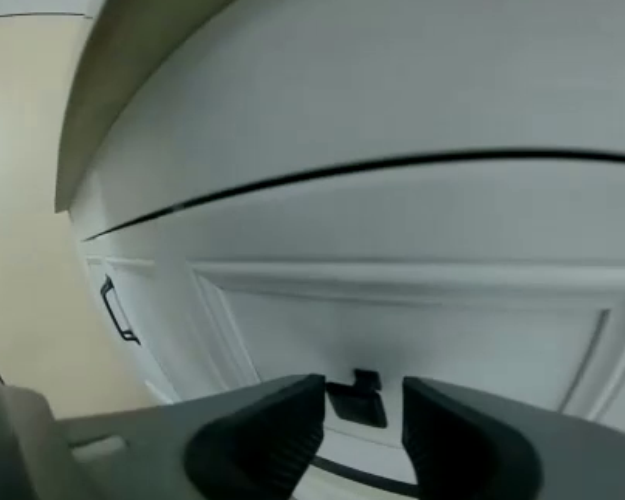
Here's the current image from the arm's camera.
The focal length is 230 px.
Q1. Now find how far point [551, 322] is from point [225, 109]. [centimetres]
A1. 13.9 cm

Q2. Do you think point [225, 109] or point [551, 322] is closer to the camera?
A2. Point [551, 322]

Q3. Camera distance of point [421, 192] in centimetres?
A3. 5.8 cm

Q4. What's the depth of point [551, 387] in this frame in centimetres?
A4. 5.2 cm

